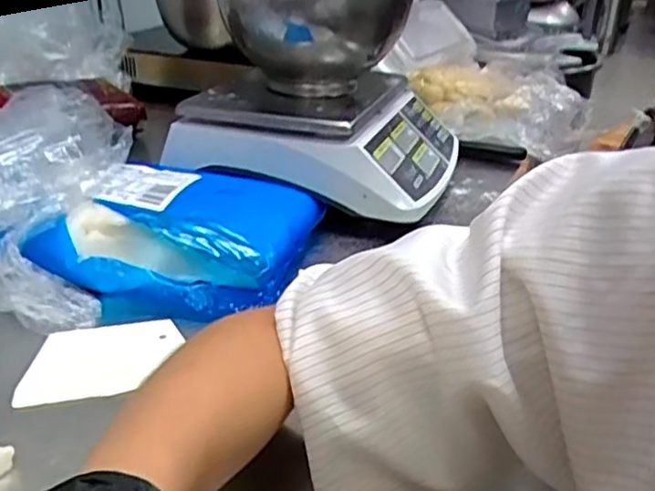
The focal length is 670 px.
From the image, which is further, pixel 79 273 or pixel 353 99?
pixel 353 99

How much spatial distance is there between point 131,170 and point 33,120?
0.336ft

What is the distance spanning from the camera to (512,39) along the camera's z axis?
67.76 inches

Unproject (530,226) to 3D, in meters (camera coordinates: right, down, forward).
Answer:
(0.095, -0.009, 0.312)

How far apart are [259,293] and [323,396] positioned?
217 millimetres

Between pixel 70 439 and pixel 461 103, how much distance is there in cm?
74.7

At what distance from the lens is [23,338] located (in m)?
0.51

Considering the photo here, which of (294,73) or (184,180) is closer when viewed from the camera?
(184,180)

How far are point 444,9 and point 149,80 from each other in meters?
0.73

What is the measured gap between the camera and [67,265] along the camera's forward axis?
1.735ft

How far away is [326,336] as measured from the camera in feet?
1.14

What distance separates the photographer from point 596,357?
0.28 metres

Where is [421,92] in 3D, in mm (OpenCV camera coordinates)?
(137, -222, 973)

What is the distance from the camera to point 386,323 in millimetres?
333

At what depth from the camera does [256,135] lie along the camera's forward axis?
26.69 inches

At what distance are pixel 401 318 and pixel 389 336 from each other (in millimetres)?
10

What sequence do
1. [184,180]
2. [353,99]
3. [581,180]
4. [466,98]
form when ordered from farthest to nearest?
1. [466,98]
2. [353,99]
3. [184,180]
4. [581,180]

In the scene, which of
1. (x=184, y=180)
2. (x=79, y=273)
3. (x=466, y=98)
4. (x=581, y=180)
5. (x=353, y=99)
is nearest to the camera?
(x=581, y=180)

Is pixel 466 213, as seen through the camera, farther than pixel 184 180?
Yes

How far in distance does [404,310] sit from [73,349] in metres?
0.28

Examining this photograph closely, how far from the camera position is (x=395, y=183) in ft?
2.17

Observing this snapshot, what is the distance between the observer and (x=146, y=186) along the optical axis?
0.63 meters

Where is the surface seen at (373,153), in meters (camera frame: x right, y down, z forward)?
(0.046, -0.091, 0.664)
